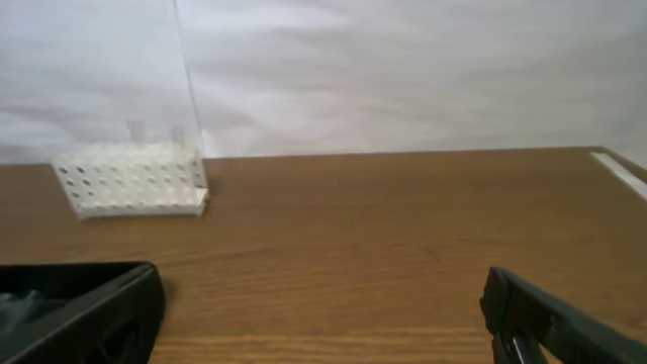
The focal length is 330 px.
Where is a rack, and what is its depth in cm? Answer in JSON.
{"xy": [132, 181], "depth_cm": 44.6}
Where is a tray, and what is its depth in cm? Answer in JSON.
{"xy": [67, 278], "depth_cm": 33.4}
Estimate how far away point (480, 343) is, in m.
0.299
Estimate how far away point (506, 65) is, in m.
0.562
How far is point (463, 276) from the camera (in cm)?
36.9
